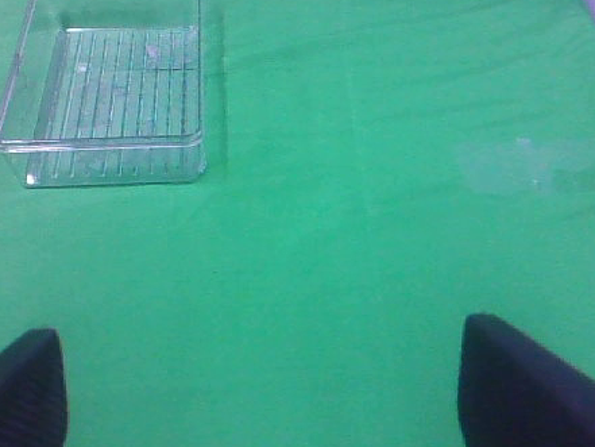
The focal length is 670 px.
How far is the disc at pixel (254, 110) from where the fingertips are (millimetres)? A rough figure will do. Can't see any disc
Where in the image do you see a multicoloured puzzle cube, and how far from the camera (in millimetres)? Not in view
